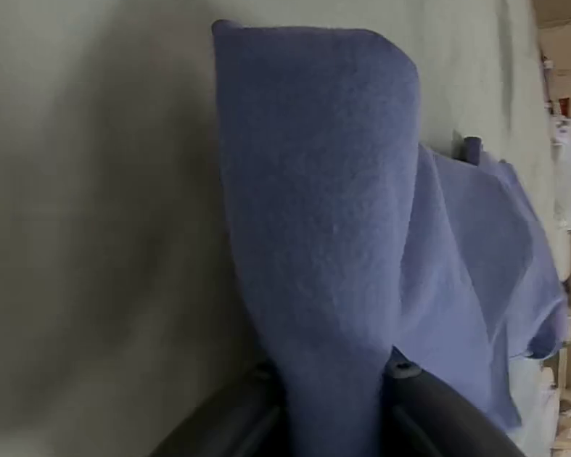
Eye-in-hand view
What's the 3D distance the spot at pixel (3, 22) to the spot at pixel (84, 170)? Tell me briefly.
Looks like 39 mm.
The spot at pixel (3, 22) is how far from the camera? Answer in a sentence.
It's 70 mm away.
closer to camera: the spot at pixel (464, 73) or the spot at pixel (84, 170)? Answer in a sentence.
Pretty sure it's the spot at pixel (84, 170).
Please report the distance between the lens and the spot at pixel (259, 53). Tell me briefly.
Around 86 mm.
